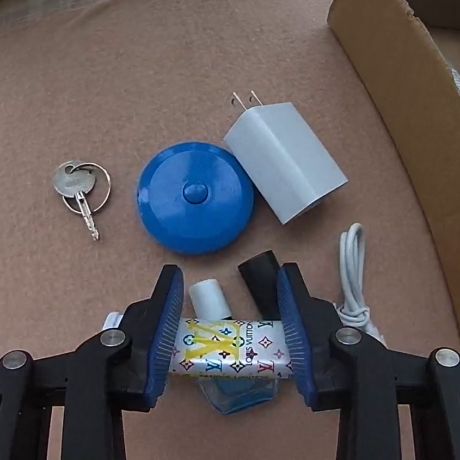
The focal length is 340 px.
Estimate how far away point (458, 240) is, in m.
0.13
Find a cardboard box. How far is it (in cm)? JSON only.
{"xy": [405, 16], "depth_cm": 12.6}
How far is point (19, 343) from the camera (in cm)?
11.5
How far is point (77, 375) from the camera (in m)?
0.06
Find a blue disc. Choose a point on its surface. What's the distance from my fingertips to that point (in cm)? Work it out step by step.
Where the fingertips would meet: pixel (230, 274), depth ≈ 13.1 cm
Blue disc: pixel (196, 190), depth ≈ 13.6 cm
Ahead = object depth - fingertip depth = 13.6 - 13.1 = 0.5 cm
Right of the fingertips ≈ -1.4 cm
Down from the fingertips ≈ -3.3 cm
Straight-line distance = sqrt(ahead^2 + right^2 + down^2) = sqrt(0.5^2 + (-1.4)^2 + (-3.3)^2) = 3.6 cm
